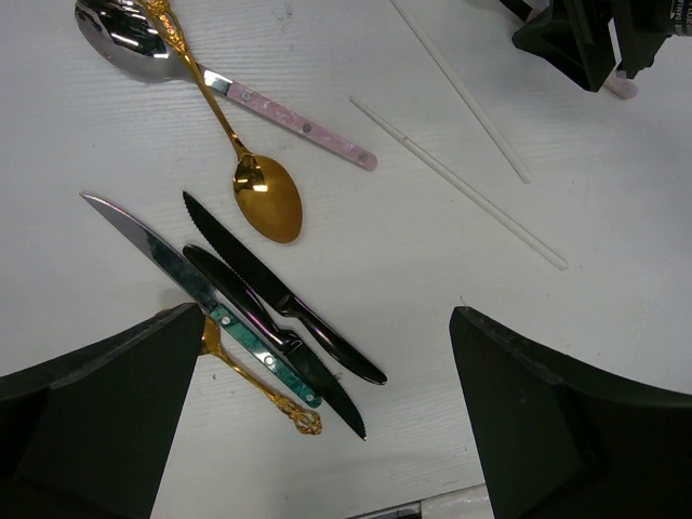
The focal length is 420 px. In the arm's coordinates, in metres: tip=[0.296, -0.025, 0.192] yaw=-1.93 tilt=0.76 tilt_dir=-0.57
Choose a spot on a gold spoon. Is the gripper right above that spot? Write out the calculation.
Gold spoon: at (265, 191)
Where the gripper would land: (287, 256)
Gap right in the picture ≈ -0.017 m
Gap up in the picture ≈ 0.047 m
Picture right, in the arm's axes = (cos(yaw), sin(yaw)) = (cos(-1.93), sin(-1.93)) = (-0.352, -0.936)
Picture up, in the arm's axes = (-sin(yaw), cos(yaw)) = (0.936, -0.352)
Move = gap right × picture right + gap up × picture up = -0.017 × (-0.352, -0.936) + 0.047 × (0.936, -0.352) = (0.050, -0.001) m
Goal = tip + move = (0.296, -0.025) + (0.050, -0.001) = (0.346, -0.026) m
Length of the move = √(0.050² + (-0.001)²) = 0.050 m
Lined up (within 0.02 m)? 0.050 ≥ 0.02, so no
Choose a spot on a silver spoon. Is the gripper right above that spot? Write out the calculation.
Silver spoon: at (116, 27)
Where the gripper would land: (287, 256)
Gap right in the picture ≈ -0.105 m
Gap up in the picture ≈ 0.145 m
Picture right, in the arm's axes = (cos(yaw), sin(yaw)) = (cos(-1.93), sin(-1.93)) = (-0.352, -0.936)
Picture up, in the arm's axes = (-sin(yaw), cos(yaw)) = (0.936, -0.352)
Move = gap right × picture right + gap up × picture up = -0.105 × (-0.352, -0.936) + 0.145 × (0.936, -0.352) = (0.173, 0.047) m
Goal = tip + move = (0.296, -0.025) + (0.173, 0.047) = (0.469, 0.022) m
Length of the move = √(0.173² + 0.047²) = 0.179 m
Lined up (within 0.02 m)? 0.179 ≥ 0.02, so no
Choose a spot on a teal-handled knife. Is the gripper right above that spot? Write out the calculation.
Teal-handled knife: at (169, 260)
Where the gripper would land: (287, 256)
Gap right in the picture ≈ -0.085 m
Gap up in the picture ≈ -0.001 m
Picture right, in the arm's axes = (cos(yaw), sin(yaw)) = (cos(-1.93), sin(-1.93)) = (-0.352, -0.936)
Picture up, in the arm's axes = (-sin(yaw), cos(yaw)) = (0.936, -0.352)
Move = gap right × picture right + gap up × picture up = -0.085 × (-0.352, -0.936) + (-0.001) × (0.936, -0.352) = (0.029, 0.080) m
Goal = tip + move = (0.296, -0.025) + (0.029, 0.080) = (0.325, 0.055) m
Length of the move = √(0.029² + 0.080²) = 0.085 m
Lined up (within 0.02 m)? 0.085 ≥ 0.02, so no
